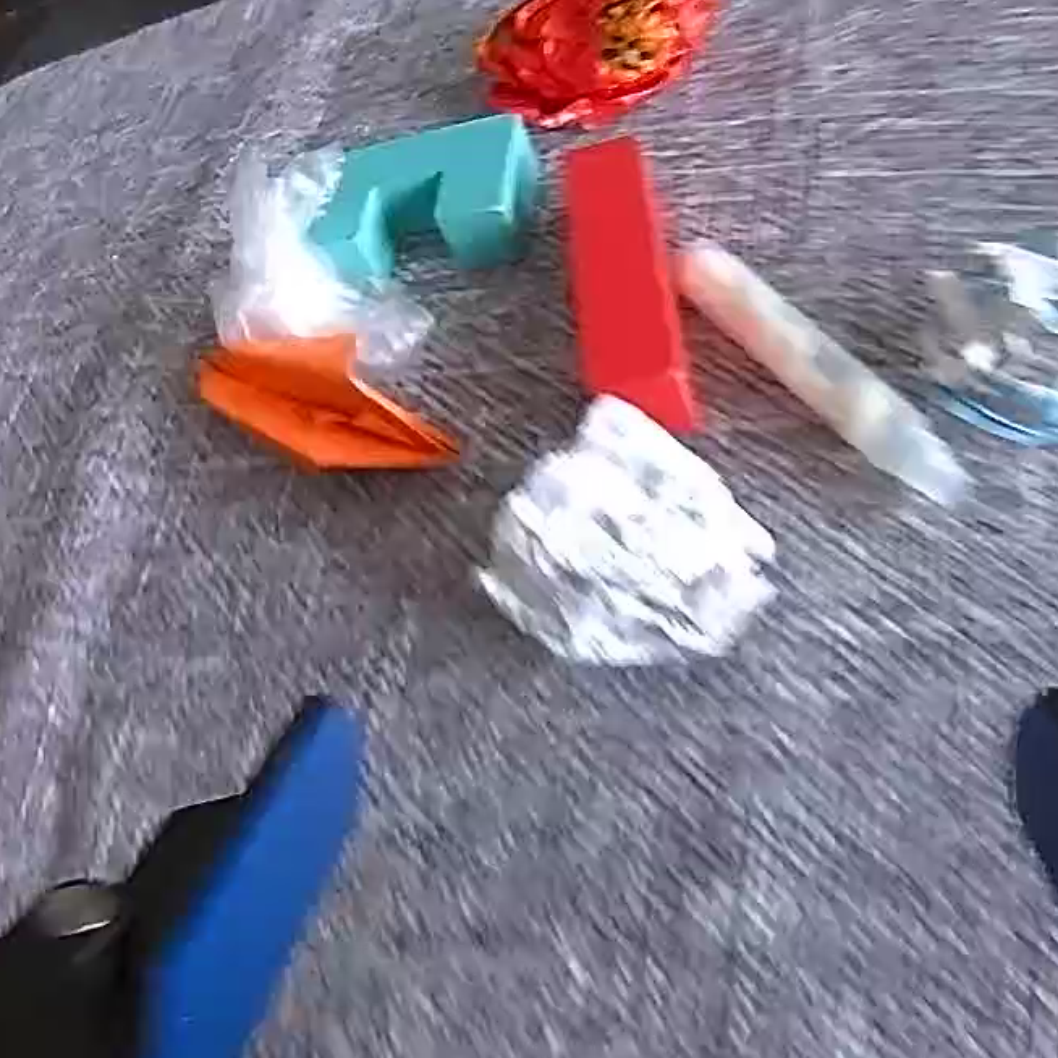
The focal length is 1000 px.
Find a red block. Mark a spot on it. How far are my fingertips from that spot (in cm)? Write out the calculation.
Where the fingertips would meet: at (686, 728), depth ≈ 12.9 cm
Red block: at (625, 283), depth ≈ 21.1 cm
Forward = object depth - fingertip depth = 21.1 - 12.9 = 8.2 cm
Right of the fingertips ≈ -1.2 cm
Down from the fingertips ≈ -7.3 cm
Total distance = √(forward² + right² + down²) = √(8.2² + (-1.2)² + (-7.3)²) = 11.0 cm
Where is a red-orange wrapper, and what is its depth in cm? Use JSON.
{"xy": [600, 33], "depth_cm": 25.5}
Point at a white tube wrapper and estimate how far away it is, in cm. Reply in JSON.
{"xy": [819, 369], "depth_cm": 20.1}
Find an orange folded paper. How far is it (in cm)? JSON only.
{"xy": [325, 402], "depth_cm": 21.5}
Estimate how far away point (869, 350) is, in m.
0.21
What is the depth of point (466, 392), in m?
0.23
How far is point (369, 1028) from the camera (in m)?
0.16
